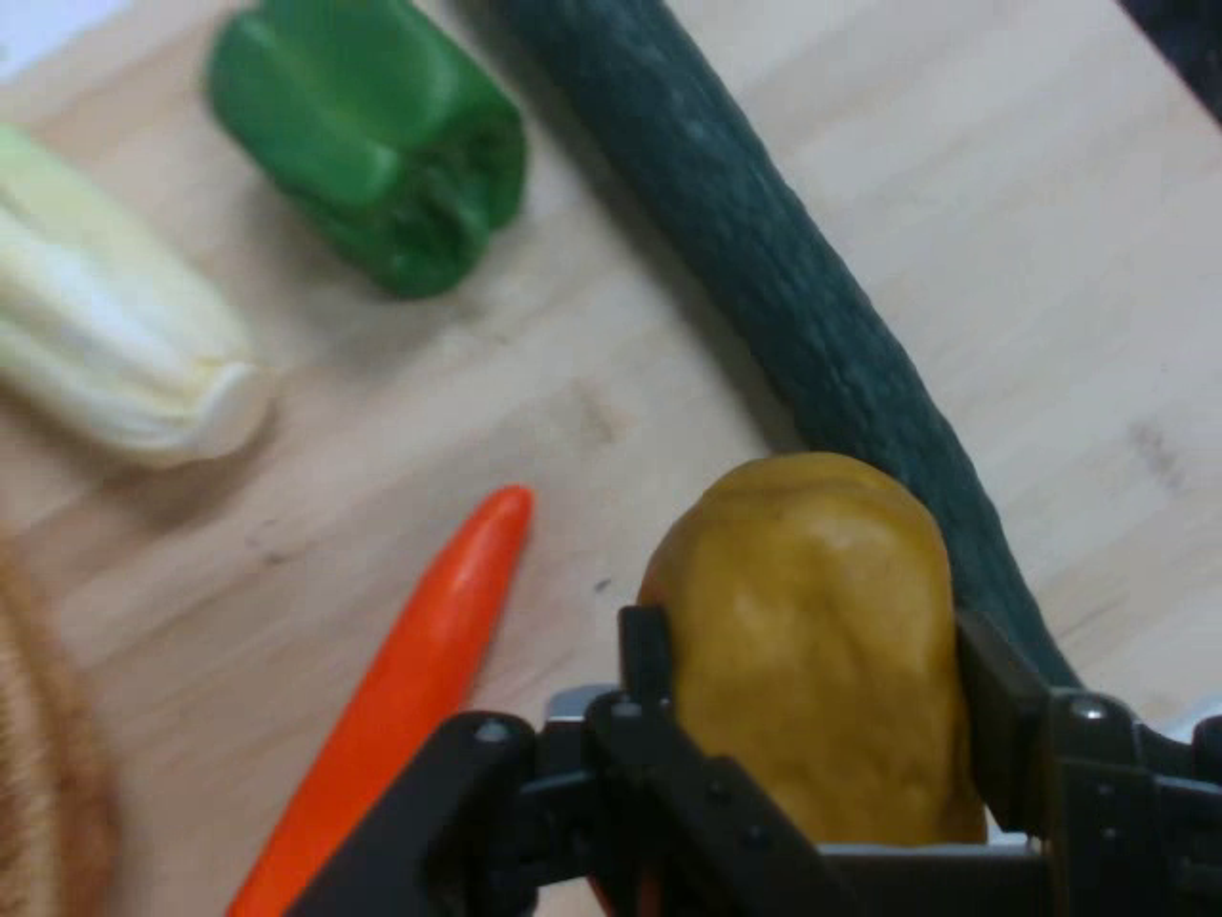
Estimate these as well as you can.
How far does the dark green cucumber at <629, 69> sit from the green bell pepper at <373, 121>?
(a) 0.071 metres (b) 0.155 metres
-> (a)
